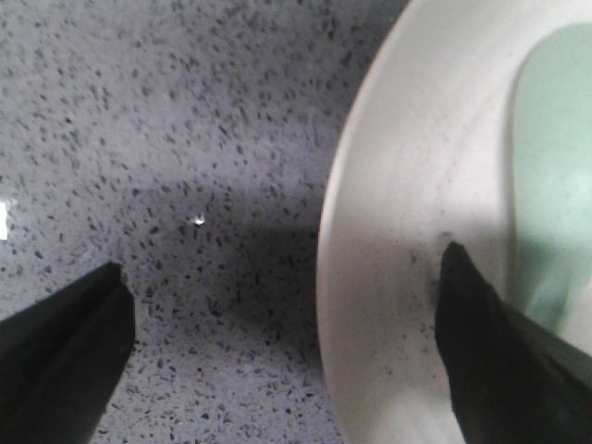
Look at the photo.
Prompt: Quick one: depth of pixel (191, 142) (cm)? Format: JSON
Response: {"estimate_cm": 14.0}

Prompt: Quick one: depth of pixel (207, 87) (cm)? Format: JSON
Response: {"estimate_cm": 13.8}

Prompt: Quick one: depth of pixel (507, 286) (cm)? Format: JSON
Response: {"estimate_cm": 13.4}

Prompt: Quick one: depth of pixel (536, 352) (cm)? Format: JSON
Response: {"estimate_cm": 7.2}

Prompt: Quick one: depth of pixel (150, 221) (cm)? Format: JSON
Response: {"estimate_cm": 14.3}

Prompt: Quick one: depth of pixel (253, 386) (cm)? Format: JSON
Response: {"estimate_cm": 14.5}

